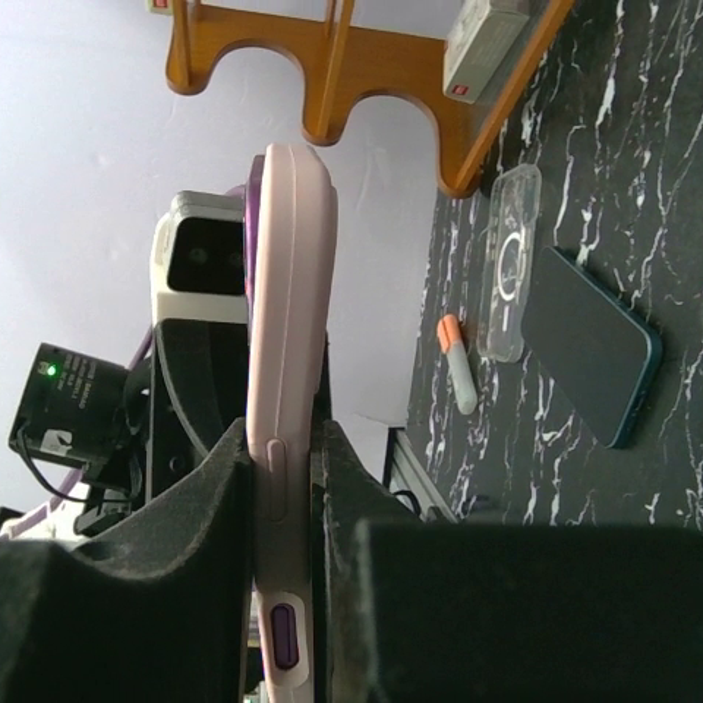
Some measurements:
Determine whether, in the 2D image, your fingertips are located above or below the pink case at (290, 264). Below.
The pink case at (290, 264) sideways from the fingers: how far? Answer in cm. 0.3 cm to the right.
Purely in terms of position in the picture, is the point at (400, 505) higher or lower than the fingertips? Lower.
